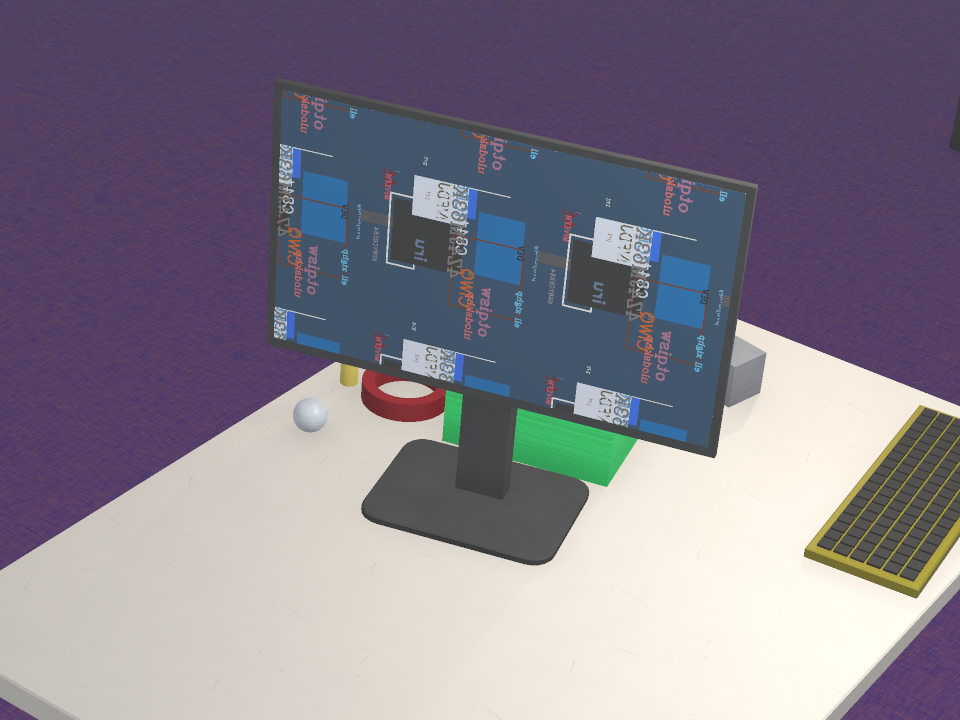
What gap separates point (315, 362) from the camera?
4.261 metres

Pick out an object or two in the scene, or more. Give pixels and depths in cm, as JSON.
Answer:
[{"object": "monitor", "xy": [502, 297], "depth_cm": 234.8}, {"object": "keyboard", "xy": [900, 509], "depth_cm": 251.3}]

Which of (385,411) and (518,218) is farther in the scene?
(385,411)

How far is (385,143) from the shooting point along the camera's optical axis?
7.575 ft

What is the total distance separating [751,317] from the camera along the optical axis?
4534 mm

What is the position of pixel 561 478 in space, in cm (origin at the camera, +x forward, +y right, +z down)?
(252.8, 9.1, 13.2)

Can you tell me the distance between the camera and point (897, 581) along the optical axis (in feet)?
7.882

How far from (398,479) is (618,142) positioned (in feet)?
9.143

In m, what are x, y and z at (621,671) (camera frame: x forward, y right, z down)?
(2.259, 0.141, 0.310)

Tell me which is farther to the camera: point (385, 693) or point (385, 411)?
point (385, 411)

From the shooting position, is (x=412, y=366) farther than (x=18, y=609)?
Yes

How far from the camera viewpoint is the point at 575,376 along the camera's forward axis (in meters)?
2.363

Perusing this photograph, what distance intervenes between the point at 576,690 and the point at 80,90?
129.34 inches

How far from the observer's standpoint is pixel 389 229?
235.6 cm

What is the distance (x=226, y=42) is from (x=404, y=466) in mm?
3154

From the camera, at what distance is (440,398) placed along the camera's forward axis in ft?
8.621

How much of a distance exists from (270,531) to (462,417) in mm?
239

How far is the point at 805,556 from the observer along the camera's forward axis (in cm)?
244.7
